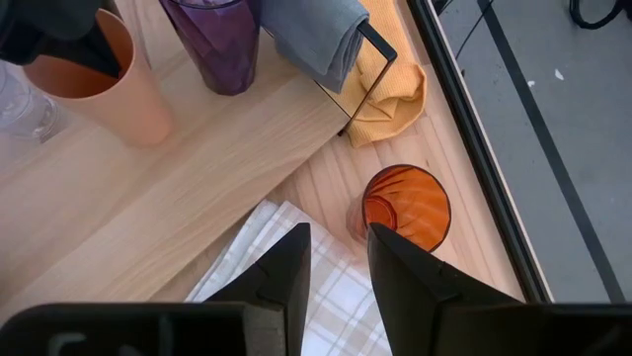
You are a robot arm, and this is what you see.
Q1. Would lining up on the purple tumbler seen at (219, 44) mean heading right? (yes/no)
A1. No

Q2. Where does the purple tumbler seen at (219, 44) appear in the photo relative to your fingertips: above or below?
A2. Above

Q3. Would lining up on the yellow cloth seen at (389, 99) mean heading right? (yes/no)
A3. Yes

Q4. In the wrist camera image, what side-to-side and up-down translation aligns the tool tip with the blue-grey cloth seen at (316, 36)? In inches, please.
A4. Left by 0.3 inches / up by 3.0 inches

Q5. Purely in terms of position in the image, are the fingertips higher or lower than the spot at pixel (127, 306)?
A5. Higher

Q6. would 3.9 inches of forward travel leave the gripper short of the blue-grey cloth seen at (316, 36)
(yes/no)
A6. Yes

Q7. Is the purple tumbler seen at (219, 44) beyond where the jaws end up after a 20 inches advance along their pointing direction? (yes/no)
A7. No

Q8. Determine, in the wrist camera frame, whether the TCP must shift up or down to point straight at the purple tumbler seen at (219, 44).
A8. Up

